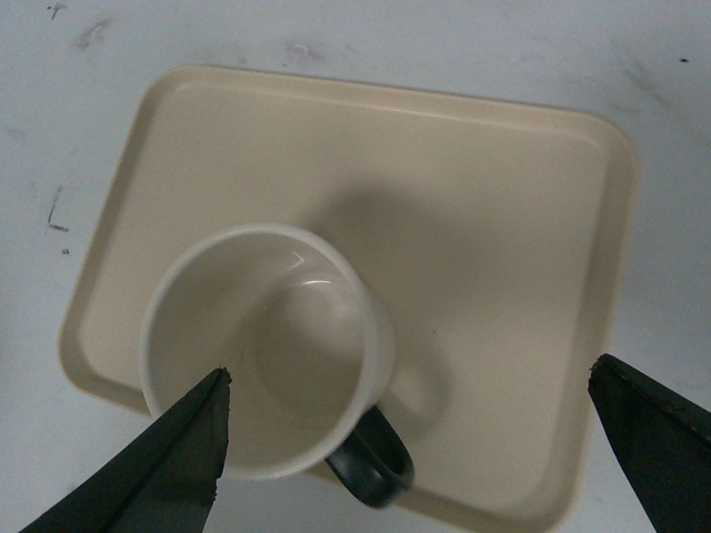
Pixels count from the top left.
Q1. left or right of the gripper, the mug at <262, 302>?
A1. I'd say left.

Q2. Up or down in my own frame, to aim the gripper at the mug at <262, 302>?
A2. Move down.

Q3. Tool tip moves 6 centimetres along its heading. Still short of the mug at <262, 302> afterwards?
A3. yes

